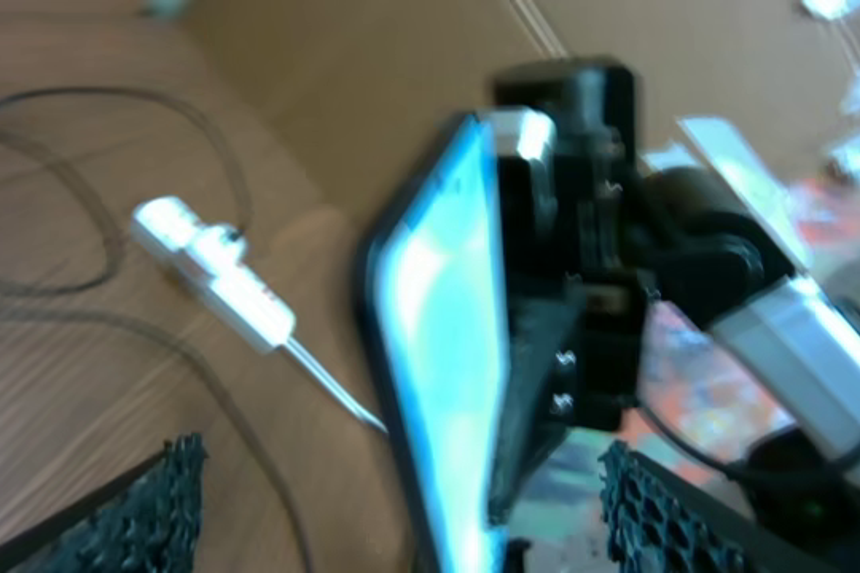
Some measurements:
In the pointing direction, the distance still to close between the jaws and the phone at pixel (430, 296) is 0.015 metres.
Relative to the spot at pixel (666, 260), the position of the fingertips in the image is lower.
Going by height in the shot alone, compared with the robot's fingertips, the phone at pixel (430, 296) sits higher.
